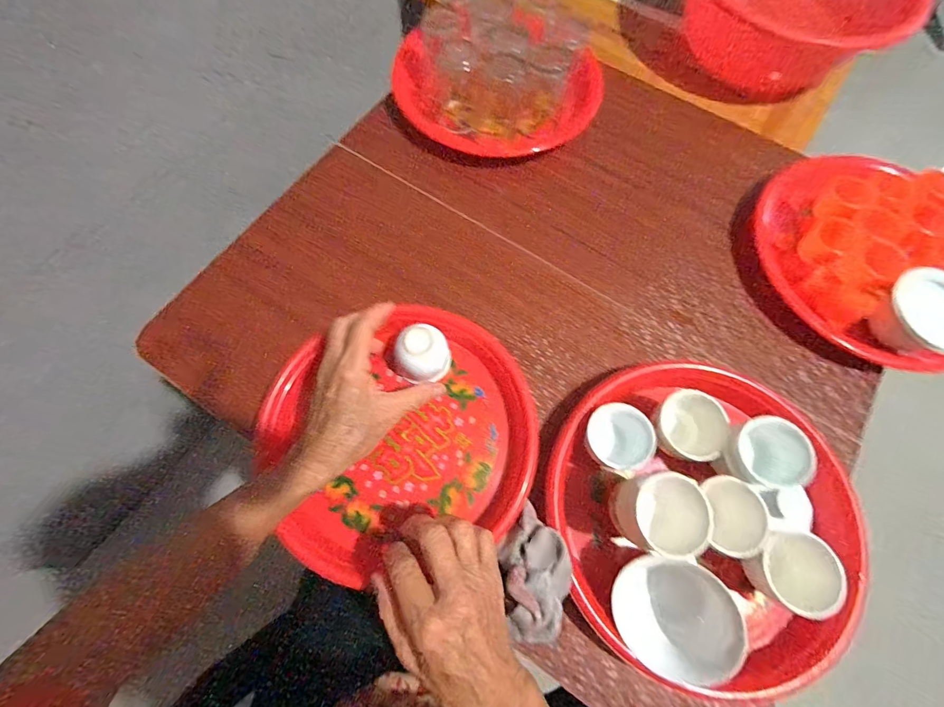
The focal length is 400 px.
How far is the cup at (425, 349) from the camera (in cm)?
37.2
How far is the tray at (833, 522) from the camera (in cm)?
31.7
